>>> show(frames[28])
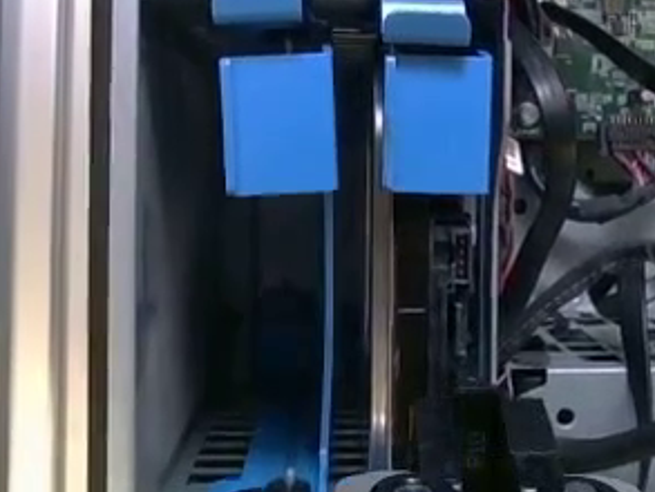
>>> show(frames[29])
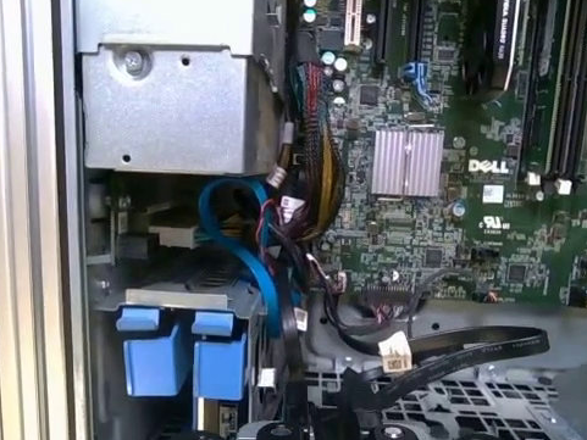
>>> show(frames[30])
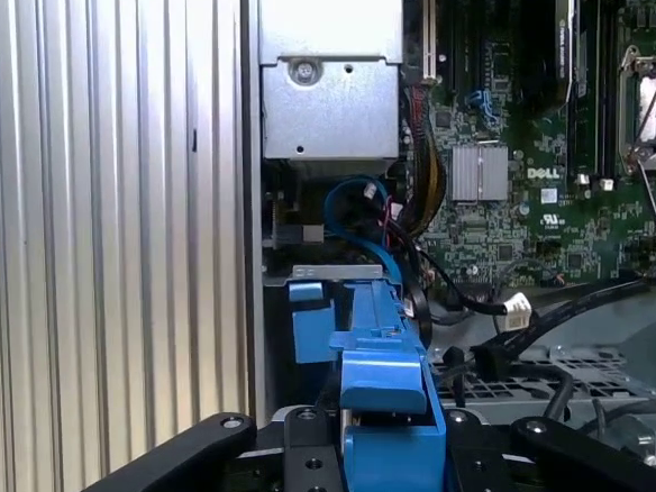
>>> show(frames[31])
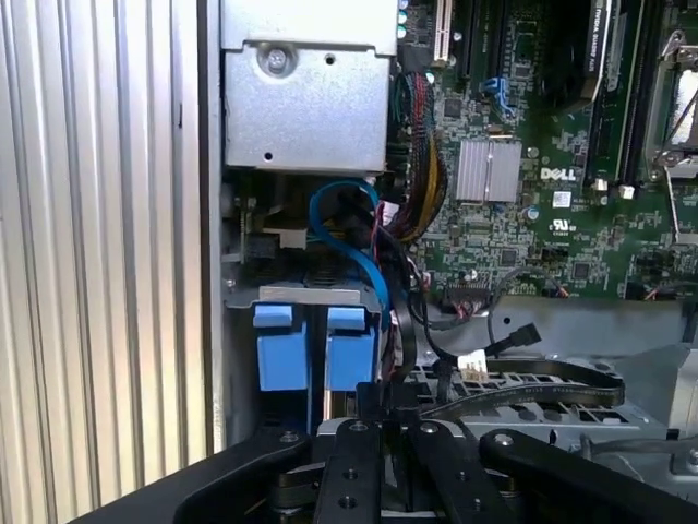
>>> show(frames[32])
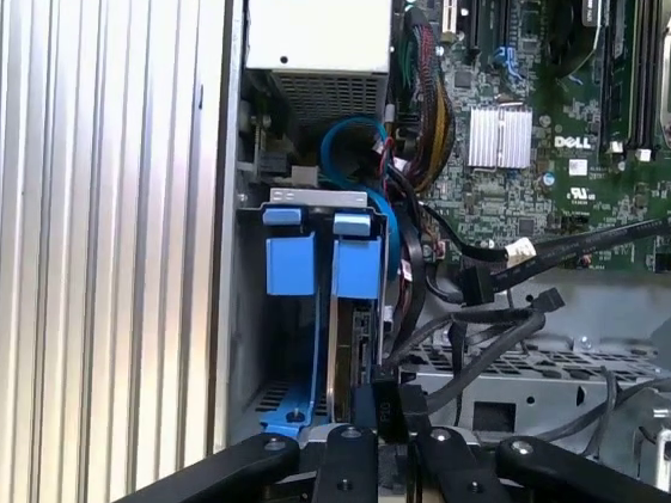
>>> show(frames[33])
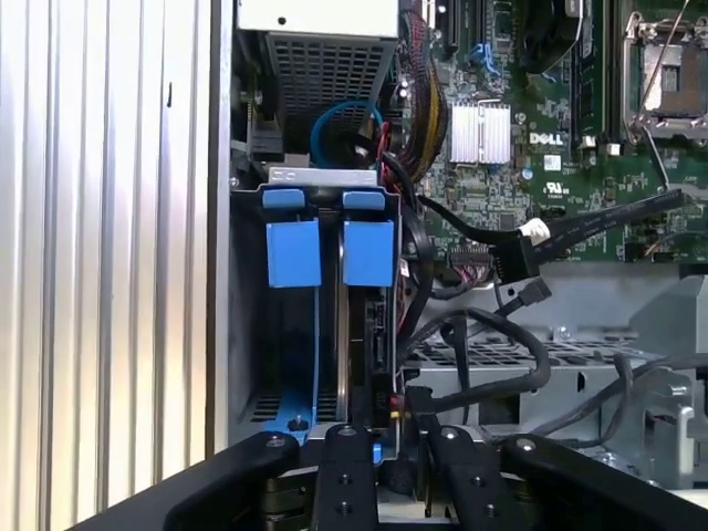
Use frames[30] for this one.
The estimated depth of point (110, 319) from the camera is 0.372 meters.
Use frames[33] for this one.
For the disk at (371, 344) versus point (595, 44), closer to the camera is the disk at (371, 344).
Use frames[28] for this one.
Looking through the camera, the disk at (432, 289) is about 0.173 meters away.
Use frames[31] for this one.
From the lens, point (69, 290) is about 0.343 meters away.
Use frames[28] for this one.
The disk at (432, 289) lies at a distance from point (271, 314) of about 0.146 meters.
